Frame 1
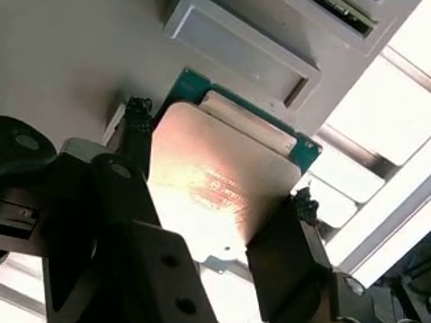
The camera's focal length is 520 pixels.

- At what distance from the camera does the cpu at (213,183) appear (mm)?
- 144 millimeters.
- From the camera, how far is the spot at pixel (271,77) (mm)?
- 196 millimeters.
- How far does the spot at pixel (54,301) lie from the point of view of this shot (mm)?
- 100 millimeters.
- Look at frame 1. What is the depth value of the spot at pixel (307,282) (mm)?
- 128 millimeters.
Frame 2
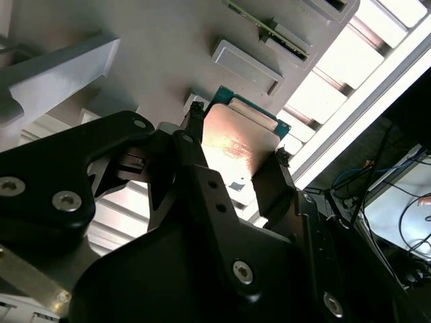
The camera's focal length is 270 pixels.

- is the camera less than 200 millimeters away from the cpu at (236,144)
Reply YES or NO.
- YES.
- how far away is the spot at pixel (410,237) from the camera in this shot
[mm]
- 1356 millimeters.
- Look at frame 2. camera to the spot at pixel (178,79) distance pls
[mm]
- 221 millimeters.
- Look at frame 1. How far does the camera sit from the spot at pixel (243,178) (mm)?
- 144 millimeters.
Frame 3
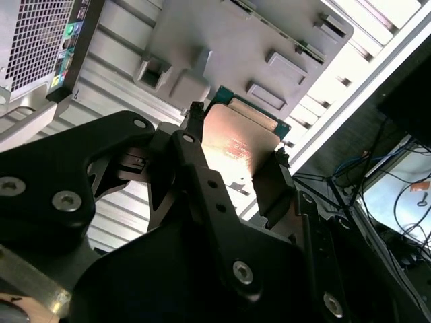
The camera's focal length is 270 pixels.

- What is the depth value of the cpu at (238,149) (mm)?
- 146 millimeters.
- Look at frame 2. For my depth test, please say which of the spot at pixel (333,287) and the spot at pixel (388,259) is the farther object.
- The spot at pixel (388,259).
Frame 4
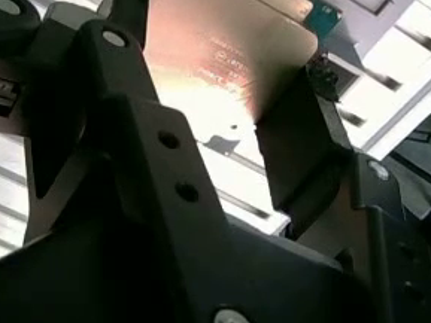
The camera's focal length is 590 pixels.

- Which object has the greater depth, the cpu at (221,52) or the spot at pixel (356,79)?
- The spot at pixel (356,79).
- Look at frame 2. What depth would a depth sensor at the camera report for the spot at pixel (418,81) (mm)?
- 1026 millimeters.
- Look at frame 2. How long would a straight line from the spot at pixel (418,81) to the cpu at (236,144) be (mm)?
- 1213 millimeters.
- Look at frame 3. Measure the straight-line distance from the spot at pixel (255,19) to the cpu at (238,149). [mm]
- 247 millimeters.
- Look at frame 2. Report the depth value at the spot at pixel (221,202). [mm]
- 81 millimeters.
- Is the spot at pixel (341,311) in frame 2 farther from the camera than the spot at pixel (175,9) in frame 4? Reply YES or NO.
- NO.
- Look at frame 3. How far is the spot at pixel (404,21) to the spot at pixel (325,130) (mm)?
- 164 millimeters.
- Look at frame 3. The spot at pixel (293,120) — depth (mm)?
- 403 millimeters.
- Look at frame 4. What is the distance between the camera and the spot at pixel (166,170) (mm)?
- 80 millimeters.
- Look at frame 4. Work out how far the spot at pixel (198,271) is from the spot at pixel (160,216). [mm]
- 8 millimeters.
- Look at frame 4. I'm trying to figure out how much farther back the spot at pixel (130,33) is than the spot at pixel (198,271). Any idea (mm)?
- 48 millimeters.
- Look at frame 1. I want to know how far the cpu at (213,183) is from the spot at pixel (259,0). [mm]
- 81 millimeters.
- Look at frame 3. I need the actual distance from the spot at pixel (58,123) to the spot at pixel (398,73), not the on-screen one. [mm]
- 1342 millimeters.
